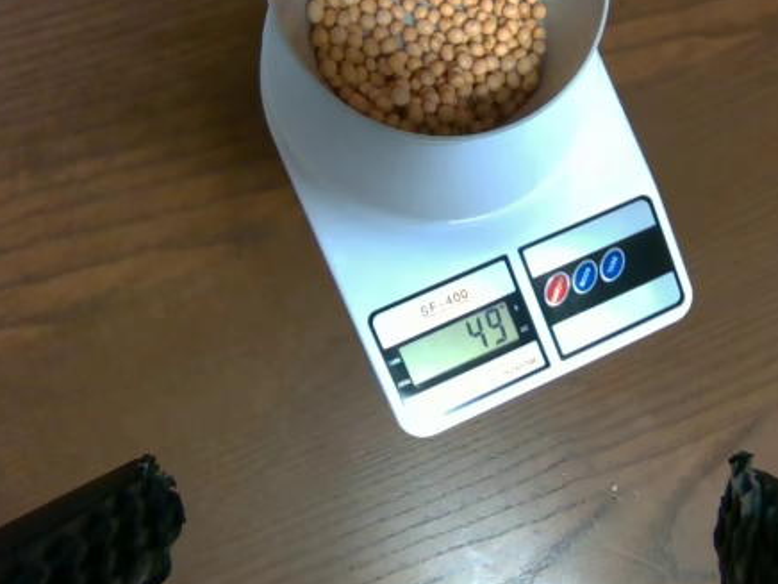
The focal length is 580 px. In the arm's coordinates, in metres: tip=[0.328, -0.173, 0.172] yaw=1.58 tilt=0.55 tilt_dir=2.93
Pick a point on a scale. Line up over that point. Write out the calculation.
Scale: pixel (446, 304)
Where the gripper would land: (400, 404)
Gap right in the picture ≈ 0.020 m
Gap up in the picture ≈ 0.044 m
Picture right, in the arm's axes = (cos(yaw), sin(yaw)) = (cos(1.58), sin(1.58)) = (-0.009, 1.000)
Picture up, in the arm's axes = (-sin(yaw), cos(yaw)) = (-1.000, -0.009)
Move = gap right × picture right + gap up × picture up = 0.020 × (-0.009, 1.000) + 0.044 × (-1.000, -0.009) = (-0.044, 0.020) m
Goal = tip + move = (0.328, -0.173) + (-0.044, 0.020) = (0.284, -0.153) m
Distance to move = √((-0.044)² + 0.020²) = 0.048 m
Lined up already (within 0.02 m)? 0.048 ≥ 0.02, so no
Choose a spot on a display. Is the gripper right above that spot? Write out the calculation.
Display: pixel (475, 338)
Where the gripper would land: (400, 404)
Gap right in the picture ≈ 0.033 m
Gap up in the picture ≈ 0.029 m
Picture right, in the arm's axes = (cos(yaw), sin(yaw)) = (cos(1.58), sin(1.58)) = (-0.009, 1.000)
Picture up, in the arm's axes = (-sin(yaw), cos(yaw)) = (-1.000, -0.009)
Move = gap right × picture right + gap up × picture up = 0.033 × (-0.009, 1.000) + 0.029 × (-1.000, -0.009) = (-0.029, 0.033) m
Goal = tip + move = (0.328, -0.173) + (-0.029, 0.033) = (0.299, -0.140) m
Distance to move = √((-0.029)² + 0.033²) = 0.044 m
Lined up (within 0.02 m)? 0.044 ≥ 0.02, so no
